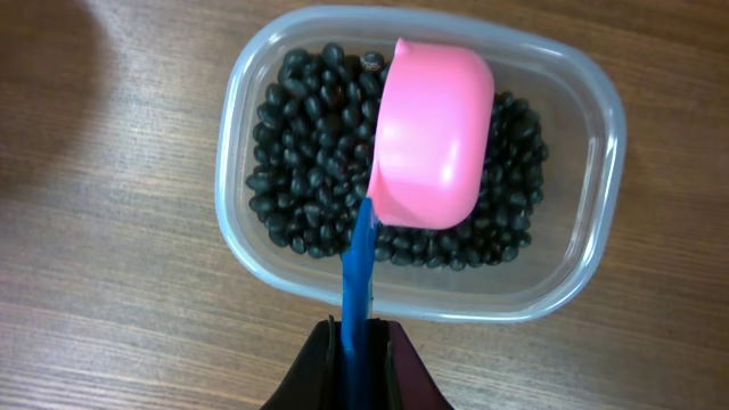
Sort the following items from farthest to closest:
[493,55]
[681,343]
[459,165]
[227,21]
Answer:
[681,343] > [227,21] > [493,55] > [459,165]

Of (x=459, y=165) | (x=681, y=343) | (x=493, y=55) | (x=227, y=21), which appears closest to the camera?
(x=459, y=165)

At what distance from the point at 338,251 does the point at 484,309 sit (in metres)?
0.071

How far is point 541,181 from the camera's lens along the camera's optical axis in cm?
18.3

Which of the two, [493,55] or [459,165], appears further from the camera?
[493,55]

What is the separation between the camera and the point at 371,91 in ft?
0.525

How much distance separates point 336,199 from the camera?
0.174 meters

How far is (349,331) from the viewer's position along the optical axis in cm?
7.8

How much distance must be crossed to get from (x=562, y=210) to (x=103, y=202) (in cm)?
27.7

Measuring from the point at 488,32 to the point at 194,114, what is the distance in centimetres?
16.5

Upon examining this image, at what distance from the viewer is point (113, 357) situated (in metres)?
0.230

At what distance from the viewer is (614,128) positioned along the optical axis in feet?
0.471

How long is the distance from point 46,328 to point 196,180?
0.444 feet

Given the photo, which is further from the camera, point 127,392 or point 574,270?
point 127,392

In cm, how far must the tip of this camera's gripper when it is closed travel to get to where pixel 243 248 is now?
7.4

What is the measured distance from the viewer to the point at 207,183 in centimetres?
21.9

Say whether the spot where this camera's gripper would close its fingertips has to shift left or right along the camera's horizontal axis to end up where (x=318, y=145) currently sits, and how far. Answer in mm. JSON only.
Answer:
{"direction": "left", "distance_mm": 19}

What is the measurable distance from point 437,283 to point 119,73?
0.215 m

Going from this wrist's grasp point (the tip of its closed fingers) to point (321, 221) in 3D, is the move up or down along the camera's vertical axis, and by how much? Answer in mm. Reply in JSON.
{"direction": "up", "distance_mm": 27}

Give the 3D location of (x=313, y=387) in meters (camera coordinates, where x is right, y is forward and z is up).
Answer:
(-0.008, 0.062, -0.031)

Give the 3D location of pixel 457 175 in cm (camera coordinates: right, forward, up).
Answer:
(3.4, 13.0, 1.0)

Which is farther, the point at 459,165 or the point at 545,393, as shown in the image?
the point at 545,393

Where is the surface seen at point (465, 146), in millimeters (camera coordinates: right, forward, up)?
(36, 128, 20)

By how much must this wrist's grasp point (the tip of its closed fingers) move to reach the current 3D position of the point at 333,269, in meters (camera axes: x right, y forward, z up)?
(-0.013, 0.089, 0.003)

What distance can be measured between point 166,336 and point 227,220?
0.427ft

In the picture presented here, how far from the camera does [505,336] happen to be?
9.03 inches

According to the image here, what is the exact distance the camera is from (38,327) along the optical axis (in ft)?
0.749
